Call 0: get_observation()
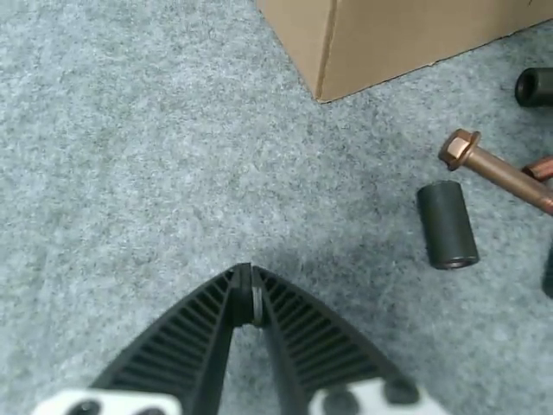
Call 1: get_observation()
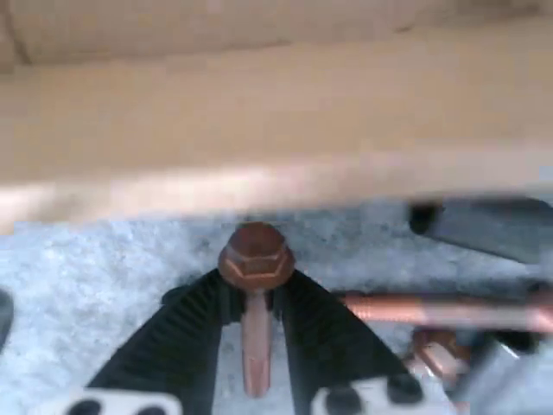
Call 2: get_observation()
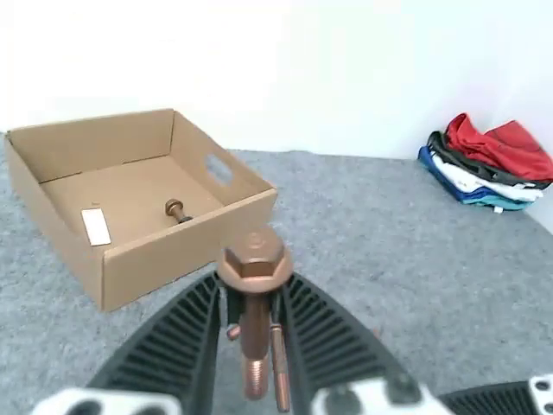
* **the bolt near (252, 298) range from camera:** 115 mm
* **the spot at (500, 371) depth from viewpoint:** 392 mm
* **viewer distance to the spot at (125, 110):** 498 mm
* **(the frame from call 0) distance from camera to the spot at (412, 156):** 188 mm
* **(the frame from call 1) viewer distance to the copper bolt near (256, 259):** 107 mm
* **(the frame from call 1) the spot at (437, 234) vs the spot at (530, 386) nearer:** The spot at (437, 234)
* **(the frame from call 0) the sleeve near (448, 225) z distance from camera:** 159 mm
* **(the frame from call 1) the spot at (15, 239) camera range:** 128 mm
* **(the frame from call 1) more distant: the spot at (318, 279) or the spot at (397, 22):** The spot at (318, 279)
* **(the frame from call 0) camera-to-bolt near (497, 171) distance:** 174 mm
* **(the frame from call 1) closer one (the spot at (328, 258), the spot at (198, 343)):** The spot at (198, 343)
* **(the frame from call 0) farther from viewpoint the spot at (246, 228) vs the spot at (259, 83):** The spot at (259, 83)
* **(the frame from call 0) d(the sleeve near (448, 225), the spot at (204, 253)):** 102 mm
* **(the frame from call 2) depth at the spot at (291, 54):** 529 mm
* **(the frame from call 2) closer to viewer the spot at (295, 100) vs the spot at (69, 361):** The spot at (69, 361)
